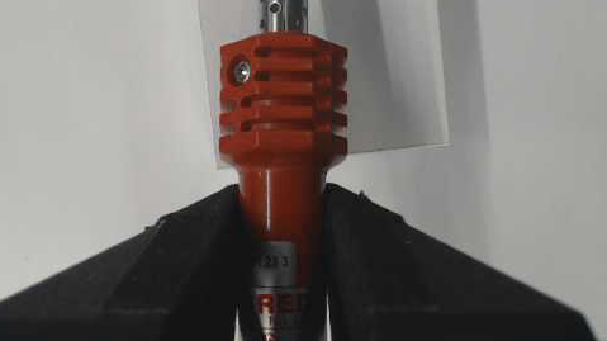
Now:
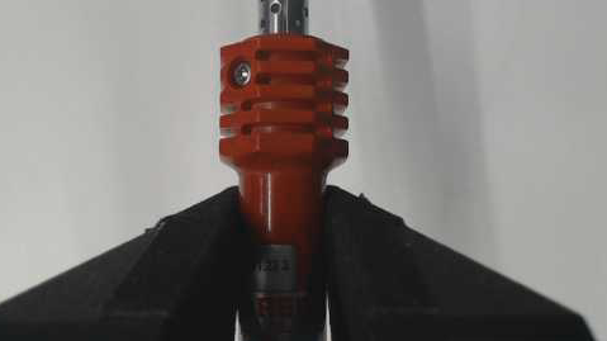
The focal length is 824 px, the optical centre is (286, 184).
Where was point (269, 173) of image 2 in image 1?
moved
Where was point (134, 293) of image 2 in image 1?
on the gripper
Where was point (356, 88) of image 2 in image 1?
hidden
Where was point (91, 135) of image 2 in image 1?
out of view
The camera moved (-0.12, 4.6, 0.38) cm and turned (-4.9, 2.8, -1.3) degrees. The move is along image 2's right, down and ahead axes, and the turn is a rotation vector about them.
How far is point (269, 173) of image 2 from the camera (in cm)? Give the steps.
Same point in image 1: it moved, so can't triangulate
Depth by eye ≈ 14.8 cm
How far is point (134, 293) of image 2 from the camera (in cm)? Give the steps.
Same point in image 1: it moves with the camera, so can't triangulate
Depth by eye ≈ 9.1 cm
